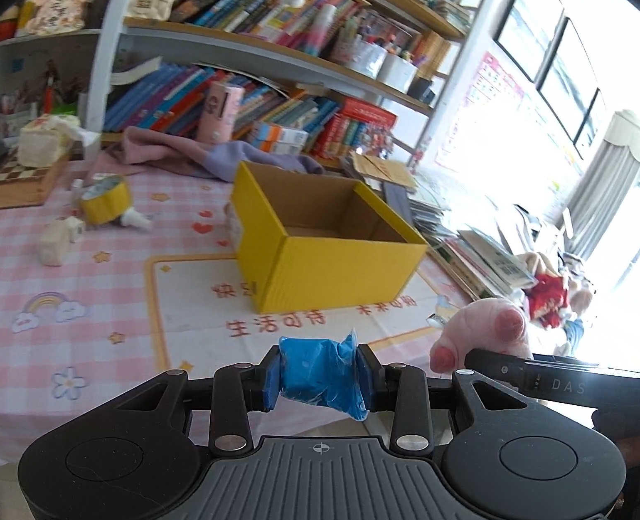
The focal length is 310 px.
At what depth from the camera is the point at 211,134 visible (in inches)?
26.14

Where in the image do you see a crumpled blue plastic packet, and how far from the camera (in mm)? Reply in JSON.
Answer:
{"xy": [319, 378], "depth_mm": 126}

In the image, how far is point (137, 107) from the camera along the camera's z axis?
600 millimetres

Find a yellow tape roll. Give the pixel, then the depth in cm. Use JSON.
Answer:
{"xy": [103, 200], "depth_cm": 36.2}

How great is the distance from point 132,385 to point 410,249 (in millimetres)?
384

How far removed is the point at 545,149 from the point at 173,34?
7.994ft

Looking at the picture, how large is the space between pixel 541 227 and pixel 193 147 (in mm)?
2579

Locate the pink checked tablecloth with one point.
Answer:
(51, 276)

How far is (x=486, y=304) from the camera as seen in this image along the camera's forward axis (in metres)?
0.207

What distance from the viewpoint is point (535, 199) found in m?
2.165

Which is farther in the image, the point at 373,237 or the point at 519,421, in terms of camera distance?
the point at 373,237

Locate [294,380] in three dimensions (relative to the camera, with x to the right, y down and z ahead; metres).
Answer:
(-0.011, 0.051, 0.125)

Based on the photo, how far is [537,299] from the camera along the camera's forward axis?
1428 mm

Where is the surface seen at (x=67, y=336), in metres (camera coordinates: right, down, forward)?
(-0.270, 0.076, 0.242)

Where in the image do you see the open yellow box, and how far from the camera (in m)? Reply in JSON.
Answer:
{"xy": [321, 243], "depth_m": 0.345}

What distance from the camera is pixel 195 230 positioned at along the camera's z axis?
1.556ft

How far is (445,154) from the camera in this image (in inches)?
56.92

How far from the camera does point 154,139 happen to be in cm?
55.4

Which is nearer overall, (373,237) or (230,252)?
(230,252)

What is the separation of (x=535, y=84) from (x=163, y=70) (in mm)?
1954

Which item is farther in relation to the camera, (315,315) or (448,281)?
(448,281)
